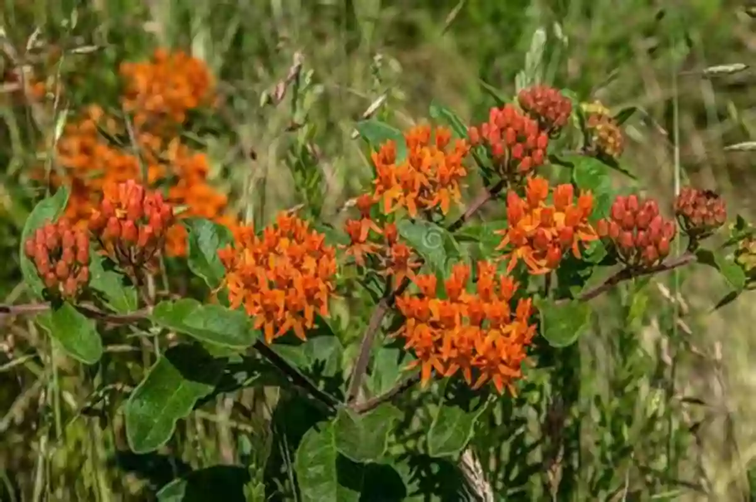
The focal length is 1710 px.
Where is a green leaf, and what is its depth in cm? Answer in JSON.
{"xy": [31, 226], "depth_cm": 62.9}
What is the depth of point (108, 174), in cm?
84.6
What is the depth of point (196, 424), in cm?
76.0
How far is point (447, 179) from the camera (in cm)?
63.1
